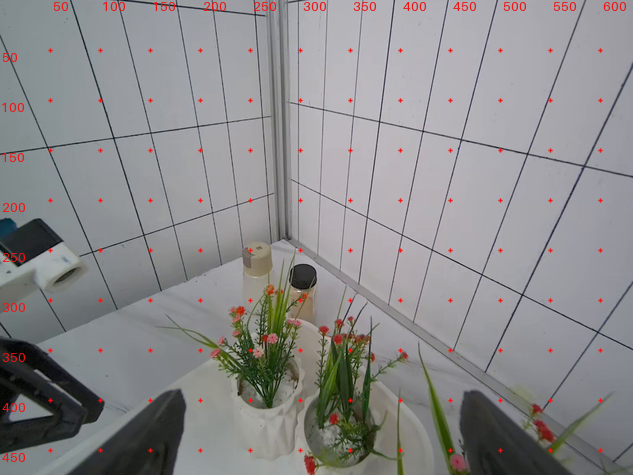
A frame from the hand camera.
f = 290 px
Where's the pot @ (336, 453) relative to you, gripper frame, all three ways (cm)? right: 1 centimetre, down: 20 centimetres and forward: 10 centimetres
